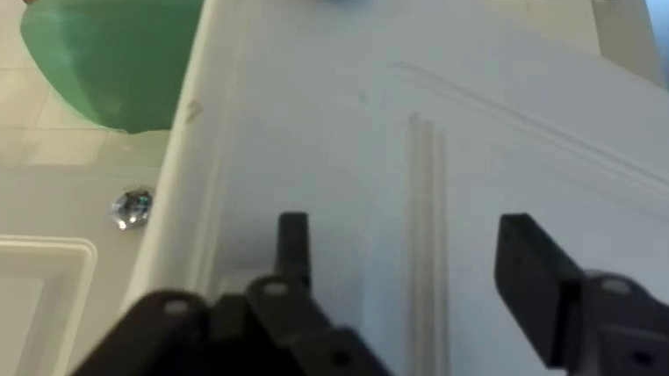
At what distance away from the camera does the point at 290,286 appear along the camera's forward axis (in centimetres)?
12.5

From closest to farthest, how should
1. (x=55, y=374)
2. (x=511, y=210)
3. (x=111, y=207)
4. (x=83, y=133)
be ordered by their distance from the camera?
(x=511, y=210) < (x=55, y=374) < (x=111, y=207) < (x=83, y=133)

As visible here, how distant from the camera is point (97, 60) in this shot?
733 millimetres

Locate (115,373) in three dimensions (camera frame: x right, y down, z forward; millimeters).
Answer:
(-34, 29, 97)

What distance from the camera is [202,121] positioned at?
171mm

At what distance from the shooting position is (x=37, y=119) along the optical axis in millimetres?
881

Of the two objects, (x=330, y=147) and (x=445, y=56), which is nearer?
(x=330, y=147)

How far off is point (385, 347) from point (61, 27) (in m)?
0.66

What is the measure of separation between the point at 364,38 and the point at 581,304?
0.438 feet

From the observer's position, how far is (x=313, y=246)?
175mm

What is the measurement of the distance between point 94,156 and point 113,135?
0.127 ft

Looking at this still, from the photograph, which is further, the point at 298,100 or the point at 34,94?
the point at 34,94

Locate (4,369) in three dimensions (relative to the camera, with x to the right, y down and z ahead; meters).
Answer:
(-0.195, 0.107, 0.369)

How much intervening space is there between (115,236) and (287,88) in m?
0.25

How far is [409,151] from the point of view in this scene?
214 mm

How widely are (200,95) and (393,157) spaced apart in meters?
0.07

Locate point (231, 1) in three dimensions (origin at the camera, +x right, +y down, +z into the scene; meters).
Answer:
(-0.033, -0.059, 0.201)

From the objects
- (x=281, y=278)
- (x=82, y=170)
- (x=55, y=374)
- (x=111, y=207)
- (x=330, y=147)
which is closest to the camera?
(x=281, y=278)

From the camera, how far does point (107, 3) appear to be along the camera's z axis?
681mm

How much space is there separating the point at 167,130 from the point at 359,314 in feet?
2.36

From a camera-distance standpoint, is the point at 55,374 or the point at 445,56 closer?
the point at 445,56

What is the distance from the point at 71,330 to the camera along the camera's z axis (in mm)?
378

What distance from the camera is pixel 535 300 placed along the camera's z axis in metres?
0.15
